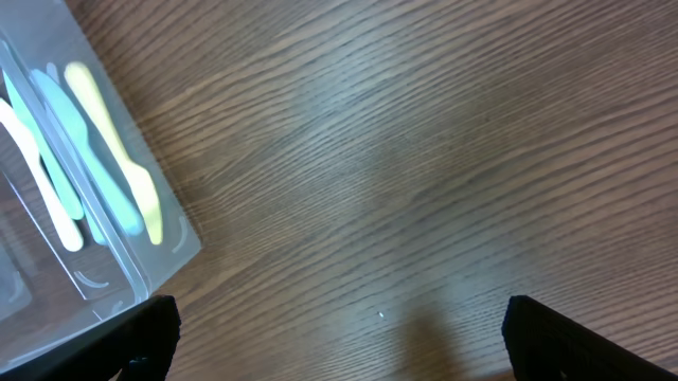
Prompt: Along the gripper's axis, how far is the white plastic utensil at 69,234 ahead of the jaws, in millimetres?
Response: 218

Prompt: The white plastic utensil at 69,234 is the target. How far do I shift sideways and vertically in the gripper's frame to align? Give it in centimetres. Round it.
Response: left by 27, then down by 11

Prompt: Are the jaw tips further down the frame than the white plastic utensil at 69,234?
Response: yes

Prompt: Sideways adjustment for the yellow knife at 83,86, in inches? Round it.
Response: left by 9

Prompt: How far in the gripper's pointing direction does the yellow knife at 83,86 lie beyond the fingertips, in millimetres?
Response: 237

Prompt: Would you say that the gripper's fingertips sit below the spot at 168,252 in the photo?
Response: yes

